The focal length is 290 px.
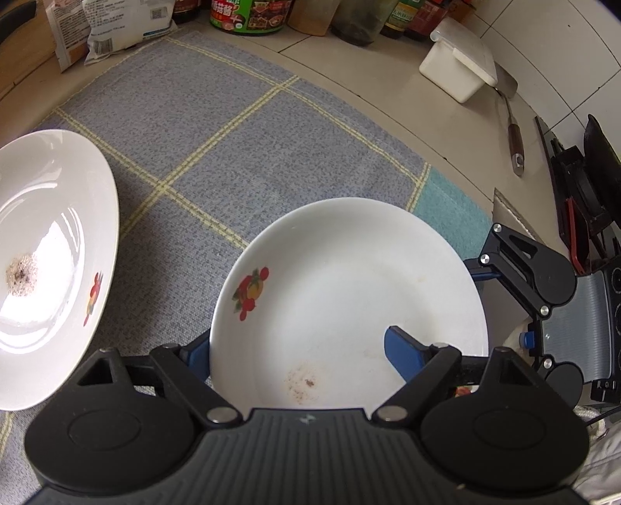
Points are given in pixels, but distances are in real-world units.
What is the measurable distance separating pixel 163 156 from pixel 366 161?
0.523 ft

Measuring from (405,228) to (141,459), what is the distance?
0.566 ft

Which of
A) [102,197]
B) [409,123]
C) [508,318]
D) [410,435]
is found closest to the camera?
[410,435]

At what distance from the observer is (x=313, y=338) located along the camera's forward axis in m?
0.155

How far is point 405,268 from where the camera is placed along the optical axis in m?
0.181

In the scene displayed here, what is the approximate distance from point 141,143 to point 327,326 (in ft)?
0.593

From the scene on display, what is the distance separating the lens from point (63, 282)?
12.6 centimetres

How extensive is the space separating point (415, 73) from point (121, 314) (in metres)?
0.438

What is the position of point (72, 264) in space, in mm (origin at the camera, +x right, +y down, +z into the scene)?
(-140, 3, 131)

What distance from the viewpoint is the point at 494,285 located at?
233 millimetres

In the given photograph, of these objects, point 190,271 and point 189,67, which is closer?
point 190,271

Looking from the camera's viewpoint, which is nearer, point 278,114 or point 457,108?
point 278,114

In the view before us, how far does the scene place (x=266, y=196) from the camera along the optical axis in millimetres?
190

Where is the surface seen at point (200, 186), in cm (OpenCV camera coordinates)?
(-7.1, -4.8, 17.7)

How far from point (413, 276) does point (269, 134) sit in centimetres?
14.9

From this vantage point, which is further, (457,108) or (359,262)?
(457,108)

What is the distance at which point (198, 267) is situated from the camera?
162mm

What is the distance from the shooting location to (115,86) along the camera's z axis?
18.3 cm

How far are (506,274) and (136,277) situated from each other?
0.797 ft

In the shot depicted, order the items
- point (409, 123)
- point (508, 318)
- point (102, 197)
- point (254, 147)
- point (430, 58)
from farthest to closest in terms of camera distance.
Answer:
point (430, 58), point (409, 123), point (508, 318), point (254, 147), point (102, 197)

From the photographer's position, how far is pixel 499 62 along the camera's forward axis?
1.630ft

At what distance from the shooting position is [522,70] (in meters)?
0.475

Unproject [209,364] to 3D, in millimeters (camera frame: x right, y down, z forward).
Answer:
(-43, 45, 115)
